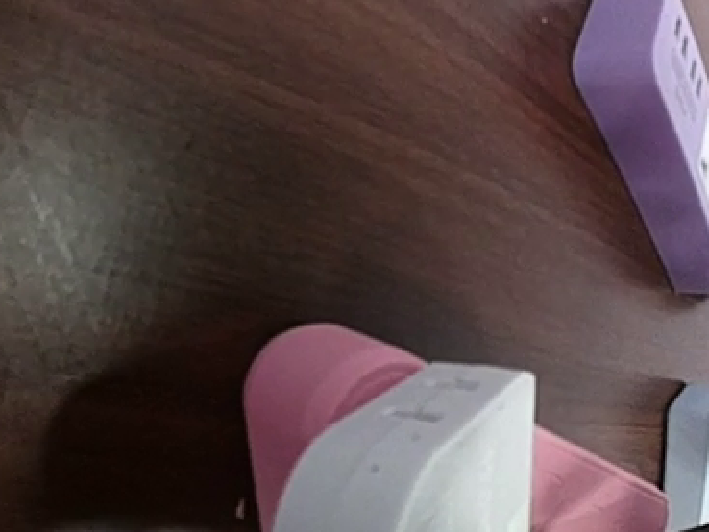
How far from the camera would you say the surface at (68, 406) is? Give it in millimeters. Roughly 98 mm.
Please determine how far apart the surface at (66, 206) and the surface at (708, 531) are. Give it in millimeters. Roughly 144 mm.
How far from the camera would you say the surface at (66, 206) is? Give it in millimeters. Roughly 97 mm.
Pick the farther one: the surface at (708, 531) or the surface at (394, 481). The surface at (708, 531).
